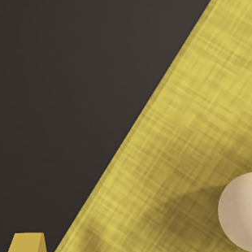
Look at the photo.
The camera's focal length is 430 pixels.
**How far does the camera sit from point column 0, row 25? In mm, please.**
1141 millimetres

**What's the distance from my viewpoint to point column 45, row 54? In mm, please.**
1120 millimetres

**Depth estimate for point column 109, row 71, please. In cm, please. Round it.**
109 centimetres

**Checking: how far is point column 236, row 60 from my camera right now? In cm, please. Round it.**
13 centimetres

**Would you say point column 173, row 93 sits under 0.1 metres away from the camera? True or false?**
false

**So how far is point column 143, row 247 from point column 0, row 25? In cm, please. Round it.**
110 centimetres

